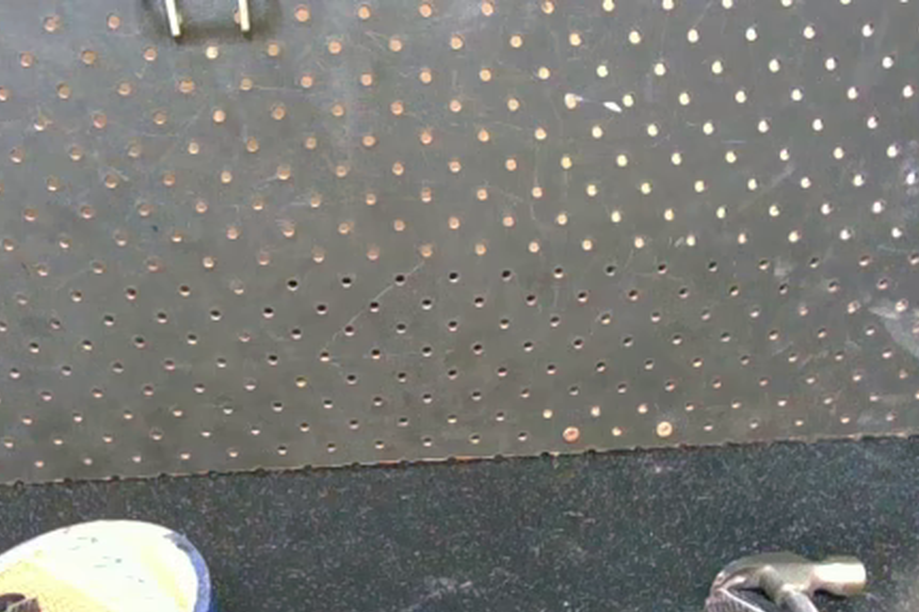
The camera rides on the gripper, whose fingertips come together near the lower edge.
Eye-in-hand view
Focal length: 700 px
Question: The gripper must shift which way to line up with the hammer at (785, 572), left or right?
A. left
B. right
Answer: B.

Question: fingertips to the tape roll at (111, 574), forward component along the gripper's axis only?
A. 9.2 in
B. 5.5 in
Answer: B.

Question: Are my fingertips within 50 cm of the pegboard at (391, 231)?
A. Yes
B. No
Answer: A.

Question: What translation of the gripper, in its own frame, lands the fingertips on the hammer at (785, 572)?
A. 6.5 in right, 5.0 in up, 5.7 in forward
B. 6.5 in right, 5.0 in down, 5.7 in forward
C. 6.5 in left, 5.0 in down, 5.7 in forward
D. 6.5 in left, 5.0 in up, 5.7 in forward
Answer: B.

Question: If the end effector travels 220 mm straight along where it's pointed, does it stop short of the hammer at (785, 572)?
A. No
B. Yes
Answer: A.

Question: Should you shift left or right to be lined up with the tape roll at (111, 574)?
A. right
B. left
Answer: B.

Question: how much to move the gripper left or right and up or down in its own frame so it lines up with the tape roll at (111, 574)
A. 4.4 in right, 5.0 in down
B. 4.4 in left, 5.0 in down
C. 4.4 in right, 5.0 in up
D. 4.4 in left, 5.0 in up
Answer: B.

